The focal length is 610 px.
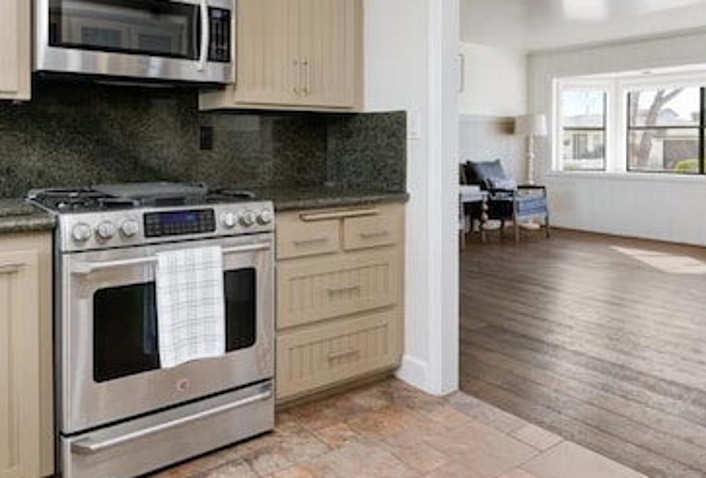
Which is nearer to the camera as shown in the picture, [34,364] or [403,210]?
[34,364]

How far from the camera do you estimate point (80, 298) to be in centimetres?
192

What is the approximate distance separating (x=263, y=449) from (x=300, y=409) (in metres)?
0.37

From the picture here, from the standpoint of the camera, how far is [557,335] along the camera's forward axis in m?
3.80

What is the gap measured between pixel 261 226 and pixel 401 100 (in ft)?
3.29

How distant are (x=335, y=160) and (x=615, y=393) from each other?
1.76m

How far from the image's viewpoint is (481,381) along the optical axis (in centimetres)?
305

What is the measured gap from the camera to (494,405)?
2799mm

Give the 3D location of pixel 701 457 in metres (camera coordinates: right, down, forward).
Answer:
(1.26, 0.78, 2.38)

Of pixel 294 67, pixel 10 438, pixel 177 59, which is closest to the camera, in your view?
pixel 10 438

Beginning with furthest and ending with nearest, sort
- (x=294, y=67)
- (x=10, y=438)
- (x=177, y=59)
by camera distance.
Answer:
(x=294, y=67)
(x=177, y=59)
(x=10, y=438)

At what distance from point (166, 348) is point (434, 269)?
1272mm

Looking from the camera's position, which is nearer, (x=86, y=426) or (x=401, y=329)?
(x=86, y=426)

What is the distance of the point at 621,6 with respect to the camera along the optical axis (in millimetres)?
5644

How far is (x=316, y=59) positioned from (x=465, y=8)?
3.50 m

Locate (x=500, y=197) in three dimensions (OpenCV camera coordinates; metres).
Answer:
(1.78, -0.53, 7.39)

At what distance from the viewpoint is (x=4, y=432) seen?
1903mm

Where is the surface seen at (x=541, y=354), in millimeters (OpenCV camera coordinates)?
(1020, 611, 3447)

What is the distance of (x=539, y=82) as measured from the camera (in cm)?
831

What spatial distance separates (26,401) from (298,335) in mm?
1052

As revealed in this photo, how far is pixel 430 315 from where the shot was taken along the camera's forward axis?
9.38 ft

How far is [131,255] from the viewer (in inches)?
78.2
